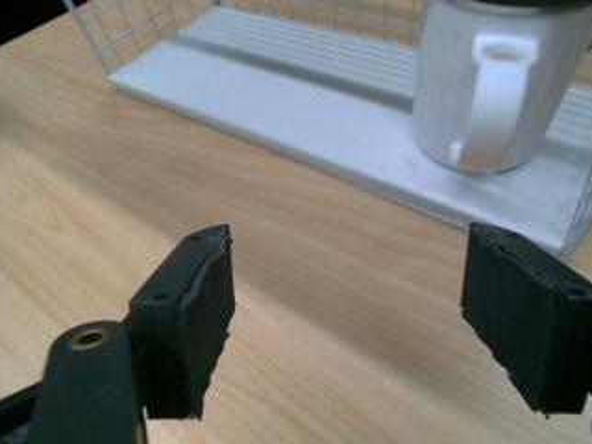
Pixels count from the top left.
* **deeper object, the mug @ <498, 84> vs the spot at <496, 300>:** the mug @ <498, 84>
* **measured depth of the spot at <387, 376>:** 193 millimetres
* **the spot at <555, 300> distance from viewpoint:** 66 millimetres
* **the spot at <511, 160> camera distance:** 229 millimetres
* **depth at the spot at <374, 189>:** 261 millimetres
* **the spot at <296, 393> z distance from camera:** 195 millimetres
* **the spot at <158, 191> camera distance:** 294 millimetres
